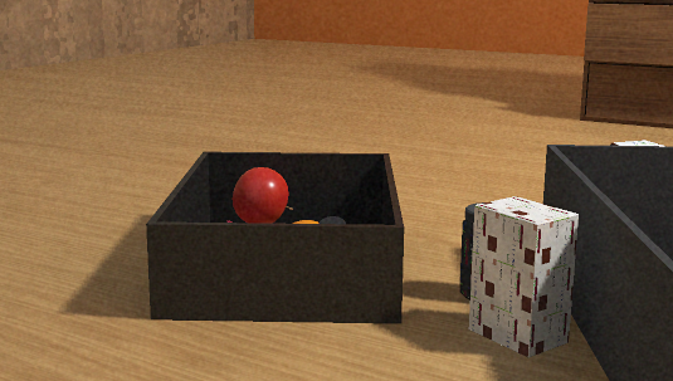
Between the box at x=522, y=274 and the spot at pixel x=350, y=175, the distance is 50.0 centimetres.
The box at x=522, y=274 appears at a camera distance of 92.4 centimetres.
The range from the camera to the spot at pixel x=415, y=276 is 117.8 centimetres.
Checking the spot at pixel x=113, y=205 against the spot at pixel x=599, y=343, the one with less depth is the spot at pixel x=599, y=343.
The spot at pixel x=566, y=216 is at a depth of 92.5 centimetres.
The depth of the spot at pixel x=180, y=254 is 100.3 centimetres.
The depth of the spot at pixel x=350, y=175 is 137.8 centimetres.
